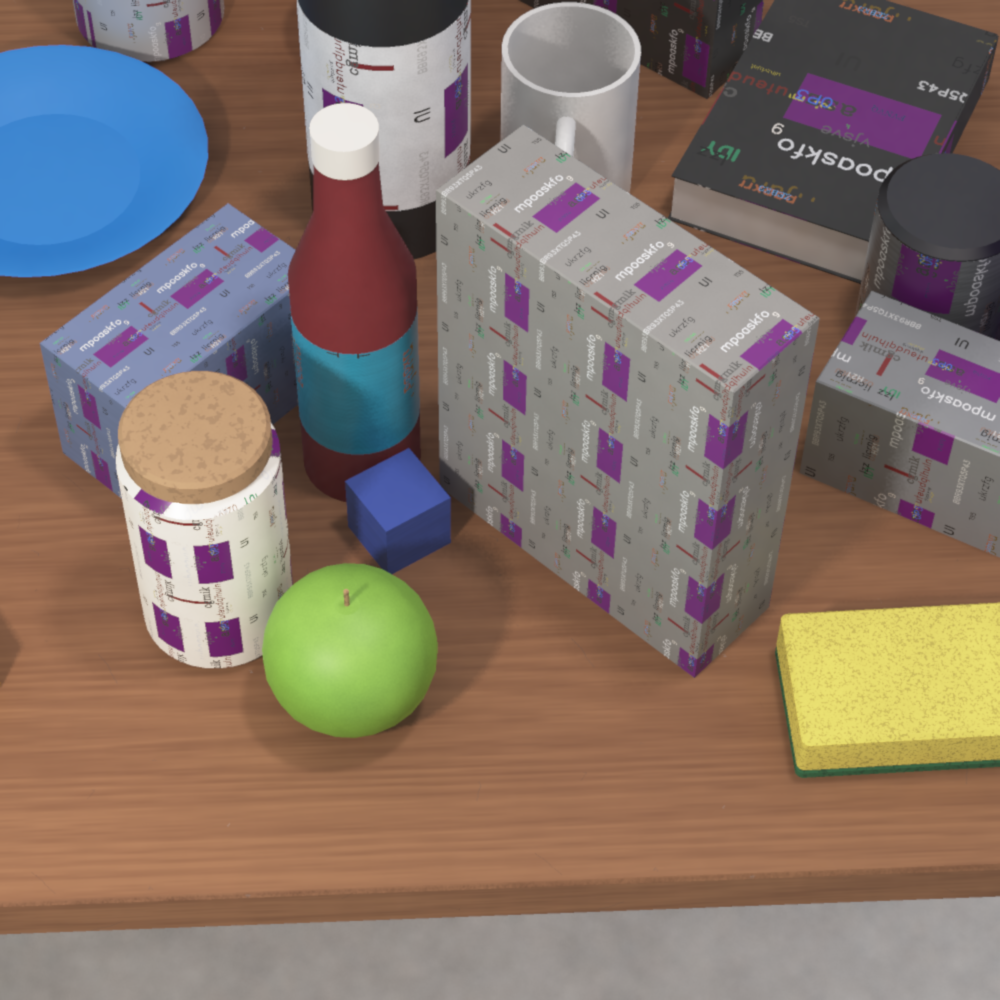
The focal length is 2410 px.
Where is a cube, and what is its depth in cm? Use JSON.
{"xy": [398, 511], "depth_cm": 116.6}
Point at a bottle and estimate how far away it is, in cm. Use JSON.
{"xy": [352, 311], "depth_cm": 110.3}
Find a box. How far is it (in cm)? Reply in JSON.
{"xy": [616, 395], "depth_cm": 105.0}
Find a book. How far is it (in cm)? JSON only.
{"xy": [827, 125], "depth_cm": 133.6}
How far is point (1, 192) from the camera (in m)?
1.339
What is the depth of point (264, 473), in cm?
106.6
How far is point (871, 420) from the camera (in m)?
1.172
